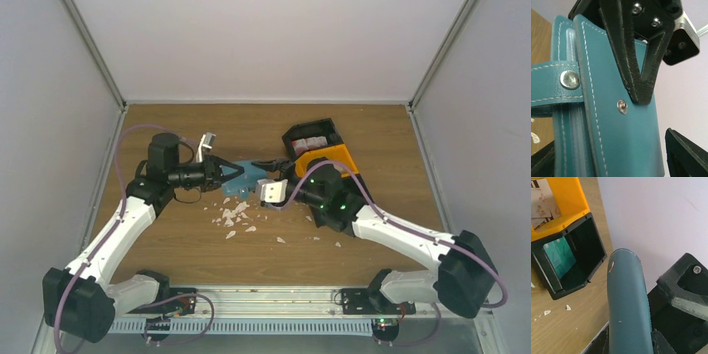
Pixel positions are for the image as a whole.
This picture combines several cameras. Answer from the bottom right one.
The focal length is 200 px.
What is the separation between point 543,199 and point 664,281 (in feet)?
1.311

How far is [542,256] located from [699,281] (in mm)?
291

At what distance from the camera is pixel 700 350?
16.3 cm

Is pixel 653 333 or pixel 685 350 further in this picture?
pixel 685 350

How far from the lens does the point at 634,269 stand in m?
0.102

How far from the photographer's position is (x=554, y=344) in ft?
1.349

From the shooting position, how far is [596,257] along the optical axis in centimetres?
50.6

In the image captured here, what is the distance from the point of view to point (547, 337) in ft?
1.294

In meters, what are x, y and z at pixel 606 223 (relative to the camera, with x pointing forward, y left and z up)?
(0.737, 0.046, 0.154)

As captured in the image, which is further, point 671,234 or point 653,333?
point 671,234

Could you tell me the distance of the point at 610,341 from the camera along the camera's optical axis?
7.7 cm

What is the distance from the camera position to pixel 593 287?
58.7 cm

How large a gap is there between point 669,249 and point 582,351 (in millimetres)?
465

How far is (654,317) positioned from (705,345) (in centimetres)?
5.0

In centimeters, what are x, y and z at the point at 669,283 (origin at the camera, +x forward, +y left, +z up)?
(11.3, -2.9, -1.1)

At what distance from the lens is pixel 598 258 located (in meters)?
0.501

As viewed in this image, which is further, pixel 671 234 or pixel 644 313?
pixel 671 234

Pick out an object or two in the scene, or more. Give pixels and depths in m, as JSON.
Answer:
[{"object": "orange bin", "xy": [571, 191], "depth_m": 0.449}]
